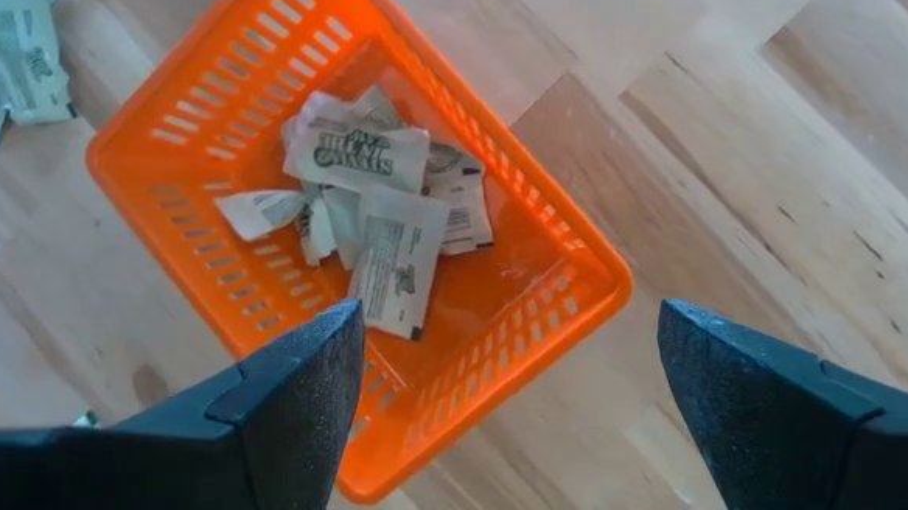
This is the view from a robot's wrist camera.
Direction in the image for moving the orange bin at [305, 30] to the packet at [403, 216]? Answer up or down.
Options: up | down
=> down
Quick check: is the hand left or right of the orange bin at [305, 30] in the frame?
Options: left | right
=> right
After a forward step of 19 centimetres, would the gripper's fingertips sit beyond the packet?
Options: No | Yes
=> Yes
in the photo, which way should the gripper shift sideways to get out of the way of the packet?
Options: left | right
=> right
